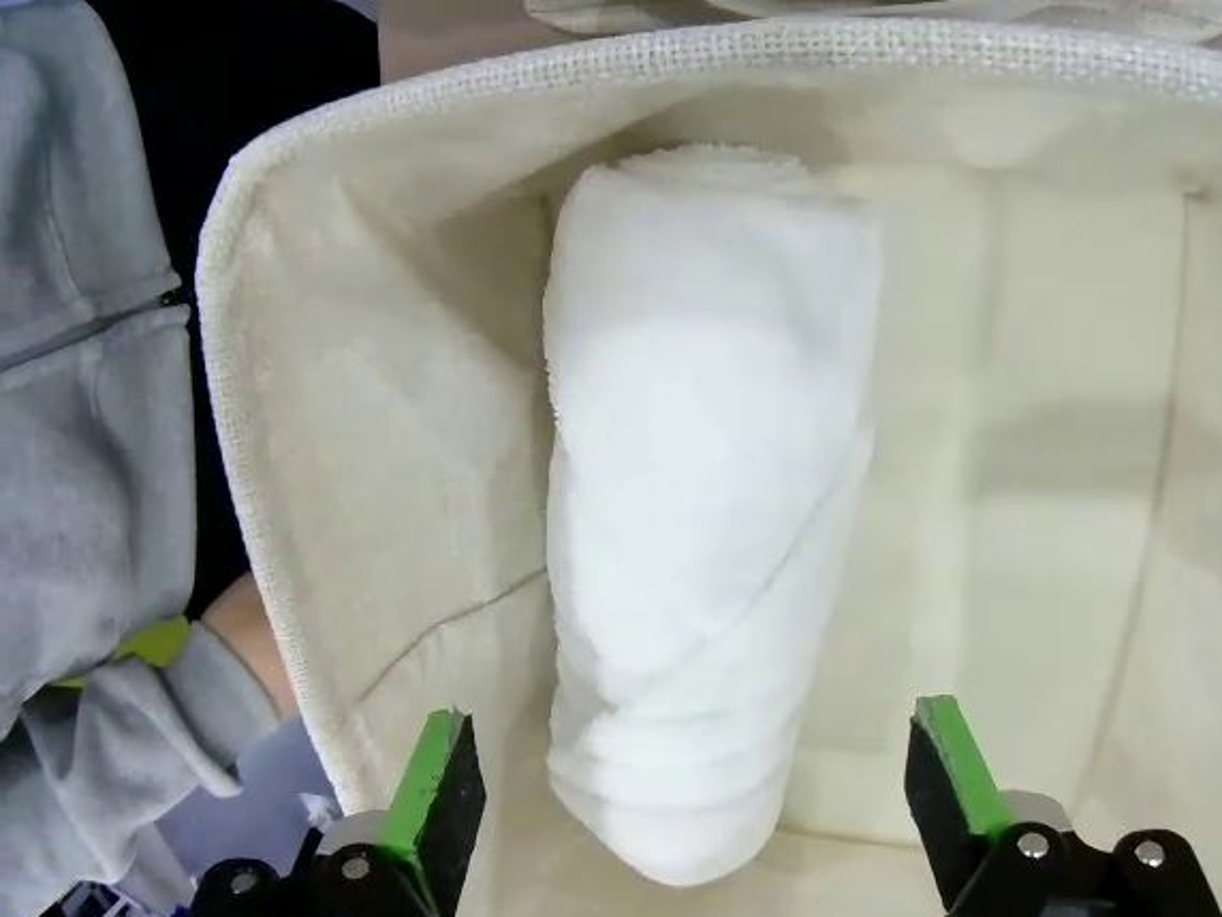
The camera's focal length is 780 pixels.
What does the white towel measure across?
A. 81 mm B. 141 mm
A. 81 mm

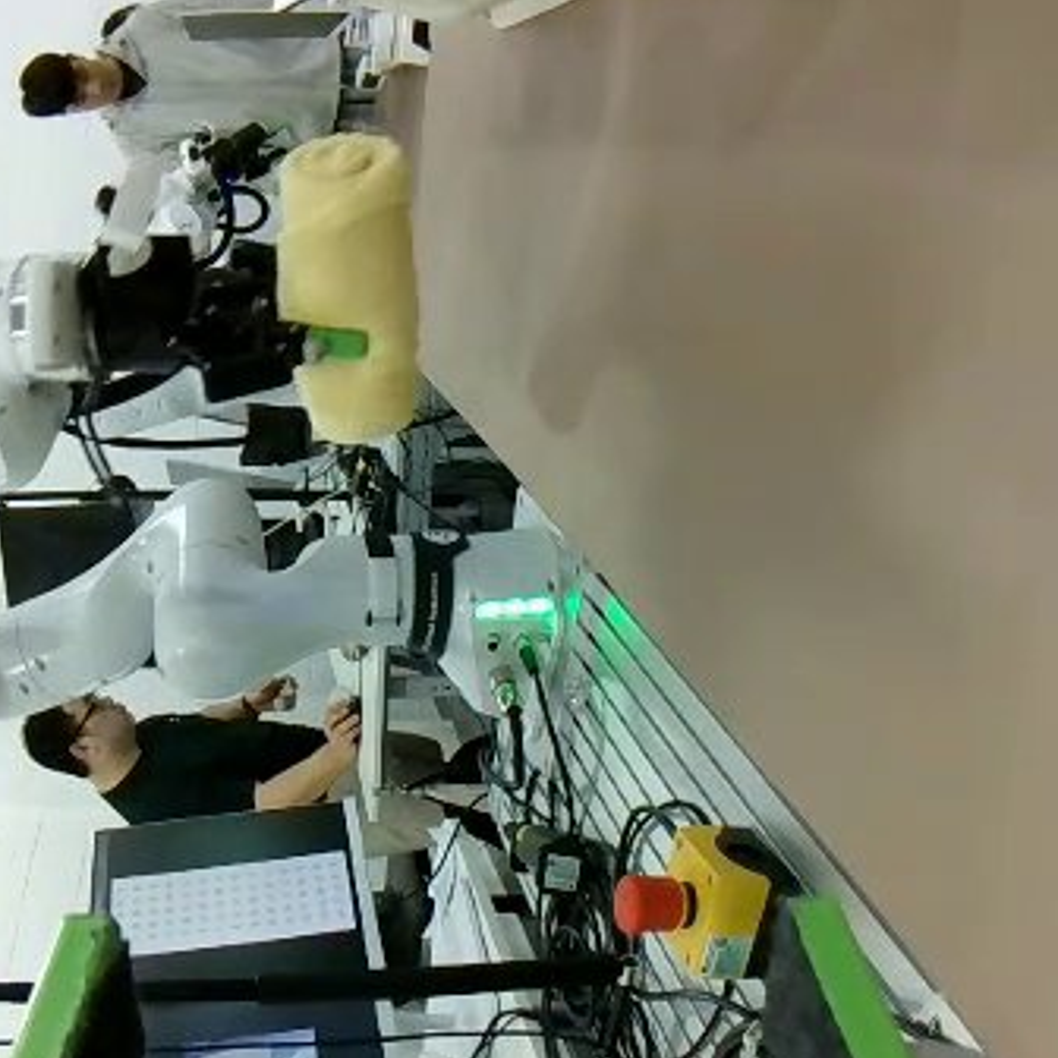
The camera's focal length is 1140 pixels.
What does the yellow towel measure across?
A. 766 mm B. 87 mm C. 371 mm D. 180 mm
B. 87 mm

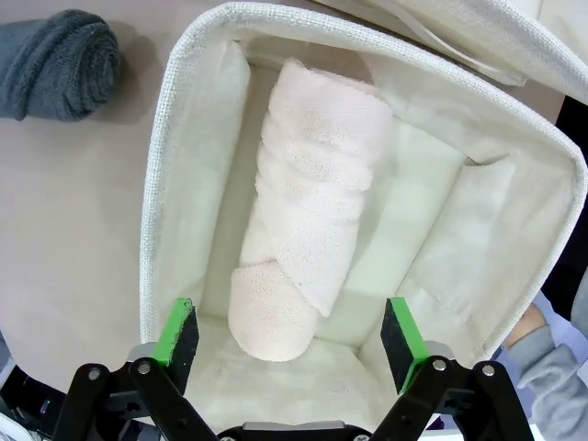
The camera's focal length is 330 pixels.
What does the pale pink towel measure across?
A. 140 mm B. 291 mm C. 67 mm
C. 67 mm

